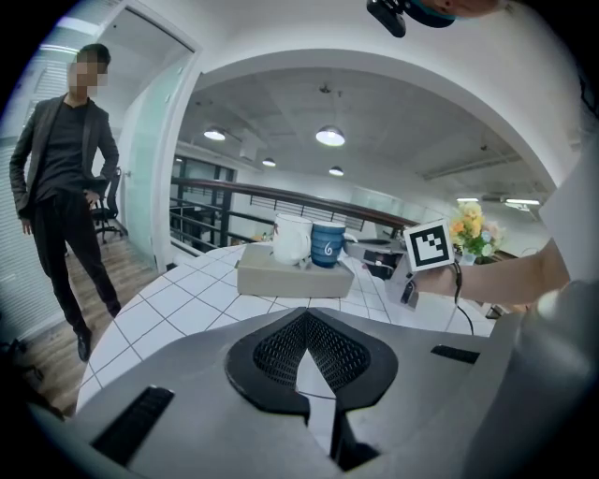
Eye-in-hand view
How far does pixel x=262, y=229 lie from the point of view of this shot? Answer in a sentence.
Seen from the camera, pixel x=262, y=229 lies at a depth of 6.86 m.

the depth at pixel x=235, y=202? Answer in a sentence.
From the viewpoint of this photo, pixel x=235, y=202 is 5.79 m away.

How far away from the viewer does pixel x=350, y=291 sit? Answer in a sentence.
The estimated depth of pixel x=350, y=291 from the camera is 0.35 m.

Depth estimate for pixel x=353, y=125, please. Tell me briefly.
Measured from the camera, pixel x=353, y=125 is 3.04 m away.

Does pixel x=279, y=298 appear deeper in the image than pixel x=414, y=217? Return a boolean.
False

